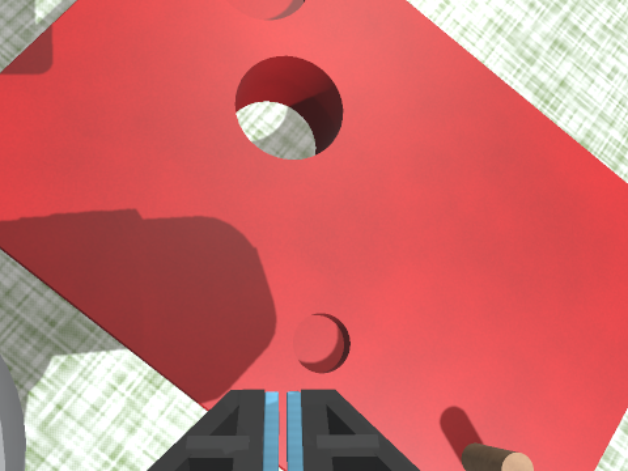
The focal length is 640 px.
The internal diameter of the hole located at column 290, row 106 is 3.5 centimetres.
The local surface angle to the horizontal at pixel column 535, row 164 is 0 deg.
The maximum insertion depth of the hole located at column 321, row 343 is 0.7 centimetres.
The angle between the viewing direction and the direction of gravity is 18 deg.
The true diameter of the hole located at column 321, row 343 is 1.7 centimetres.
